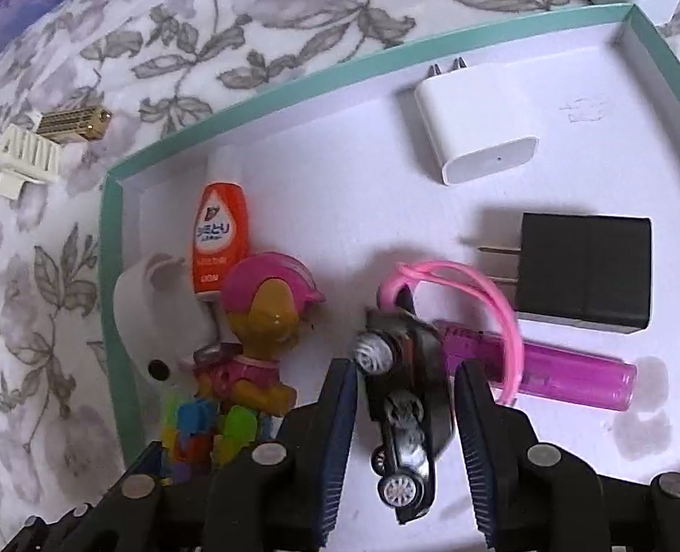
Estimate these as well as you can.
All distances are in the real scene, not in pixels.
Work out how far the spot at pixel (585, 382) is from the spot at pixel (224, 7). No need to be exact. Spell it out.
Thirty centimetres
Work out how far the spot at pixel (643, 177) is from the spot at pixel (539, 223). No need to be exact. Spell it out.
Seven centimetres
Work out how far the spot at pixel (456, 495) is from the spot at pixel (518, 189). No need to be exact. Spell it out.
Thirteen centimetres
What's the depth to the spot at pixel (585, 382)? No need to be exact. Spell it out.
Fourteen centimetres
Can you see whether the spot at pixel (224, 7) or the spot at pixel (539, 223) is farther from the camera?
The spot at pixel (224, 7)
depth from camera for the spot at pixel (518, 189)
No need to be exact. Spell it out.
Eighteen centimetres
